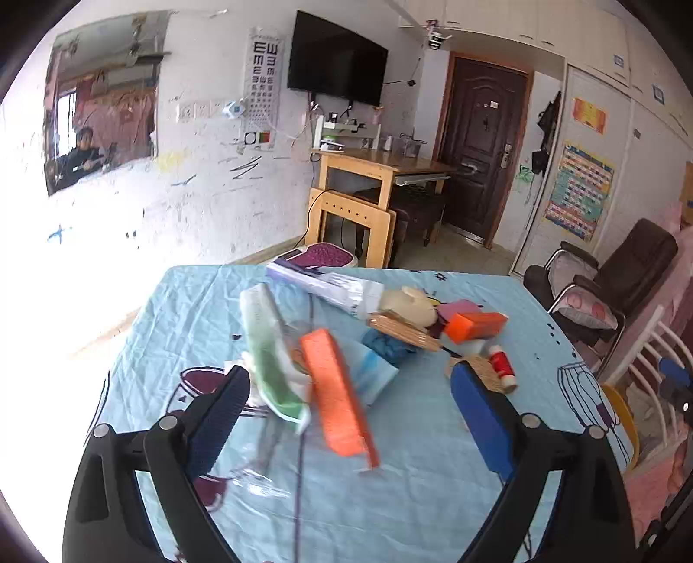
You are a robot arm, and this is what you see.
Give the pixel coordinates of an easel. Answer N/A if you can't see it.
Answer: N/A
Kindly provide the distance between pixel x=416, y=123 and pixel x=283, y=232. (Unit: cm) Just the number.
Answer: 194
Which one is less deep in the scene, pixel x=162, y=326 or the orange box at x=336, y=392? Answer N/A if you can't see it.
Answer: orange box at x=336, y=392
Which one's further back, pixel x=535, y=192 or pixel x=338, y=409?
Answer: pixel x=535, y=192
